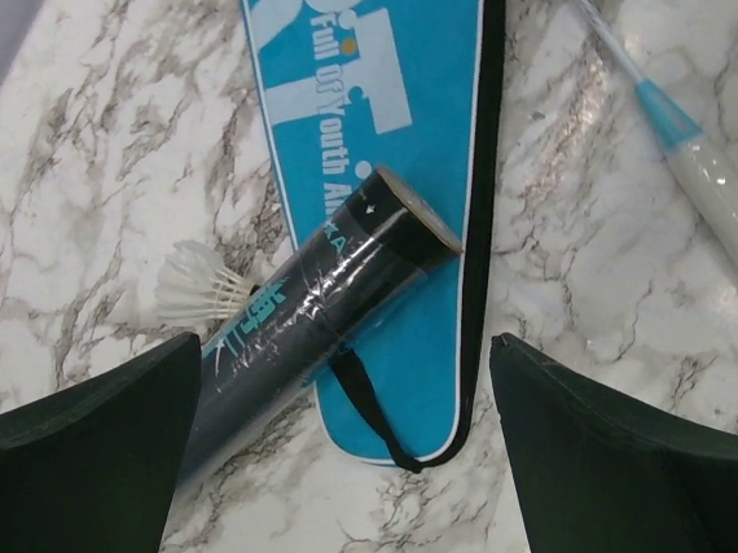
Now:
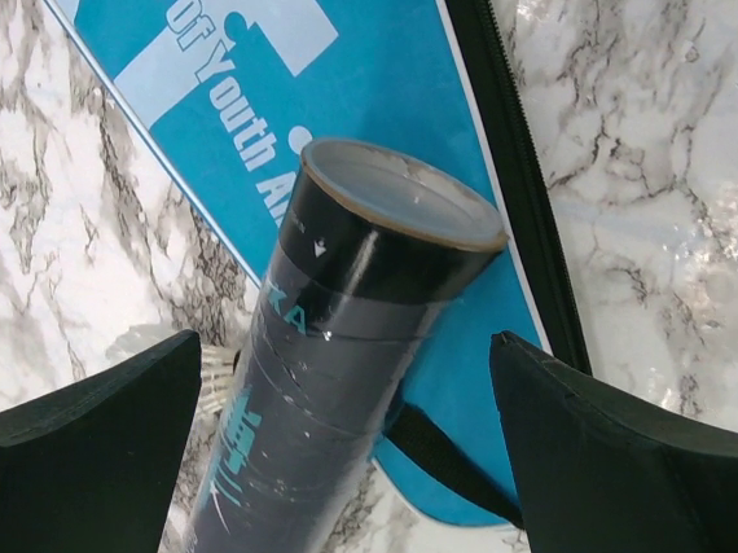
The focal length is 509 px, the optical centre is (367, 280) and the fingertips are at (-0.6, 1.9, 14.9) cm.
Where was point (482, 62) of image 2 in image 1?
[482, 168]
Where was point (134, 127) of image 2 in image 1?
[262, 120]
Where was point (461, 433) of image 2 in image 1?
[383, 385]
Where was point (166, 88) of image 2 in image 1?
[296, 108]
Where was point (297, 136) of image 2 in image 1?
[362, 166]
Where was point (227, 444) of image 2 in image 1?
[248, 314]
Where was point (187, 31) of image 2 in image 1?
[325, 84]
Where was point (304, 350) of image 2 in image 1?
[336, 263]
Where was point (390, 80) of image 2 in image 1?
[429, 158]
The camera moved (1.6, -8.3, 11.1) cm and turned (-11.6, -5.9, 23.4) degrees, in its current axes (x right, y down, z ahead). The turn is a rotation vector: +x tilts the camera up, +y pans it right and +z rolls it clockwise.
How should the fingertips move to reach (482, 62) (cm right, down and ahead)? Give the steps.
In image 1: (482, 168)
Lens distortion: small
Without the rotation = (482, 168) rotated by (11.6, 5.9, -23.4) degrees = (466, -1)
Disparity in y = -1 − 62 = -63 px
Pixels from centre = -1 − 280 = -281 px
Depth = (focal length × move down − pixels from centre × move ahead) / disparity = (509 × (-8.3) − (-281) × 11.1) / (-63) = (-4224.7 − (-3119.1)) / (-63) = -1105.6 / (-63) = 17.5 cm
Right of the camera = (x − centre x) × depth / focal length = (482 − 367) × 17.5 / 509 = 4.0 cm
Down from the camera = (y − centre y) × depth / focal length = (62 − 280) × 17.5 / 509 = -7.5 cm
Offset = (right, down, depth) − fingertips = (4.0, -7.5, 17.5) − (-0.6, 1.9, 14.9) = (4.6, -9.4, 2.6) cm
Between the fingers? no
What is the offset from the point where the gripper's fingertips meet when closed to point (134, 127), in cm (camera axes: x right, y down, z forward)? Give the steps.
In image 1: (262, 120)
Lens distortion: small
Without the rotation = (262, 120) rotated by (11.6, 5.9, -23.4) degrees = (229, 55)
Disparity in x = 229 − 134 = 95 px
Pixels from centre = 229 − 367 = -138 px
Depth = (focal length × move right − pixels from centre × move ahead) / disparity = (509 × 1.6 − (-138) × 11.1) / 95 = (814.4 − (-1531.8)) / 95 = 2346.2 / 95 = 24.7 cm
Right of the camera ≈ -11.4 cm
Down from the camera ≈ -7.5 cm
Offset = (right, down, depth) − fingertips = (-11.4, -7.5, 24.7) − (-0.6, 1.9, 14.9) = (-10.8, -9.4, 9.8) cm
Between the fingers? no
